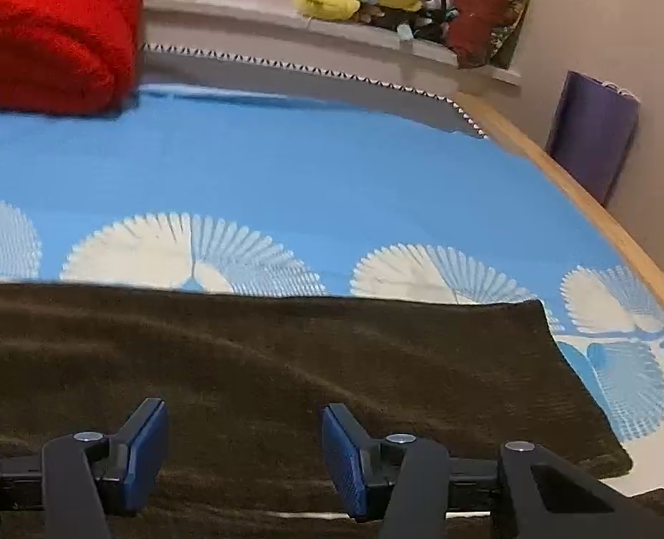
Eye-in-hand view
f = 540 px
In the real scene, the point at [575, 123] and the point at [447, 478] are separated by 1364 mm, point to point.
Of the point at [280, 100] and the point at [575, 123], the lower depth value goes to the point at [280, 100].
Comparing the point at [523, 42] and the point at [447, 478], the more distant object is the point at [523, 42].
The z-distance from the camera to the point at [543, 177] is 1031 mm.
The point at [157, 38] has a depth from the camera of 1213 mm.
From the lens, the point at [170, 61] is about 1149 mm away.
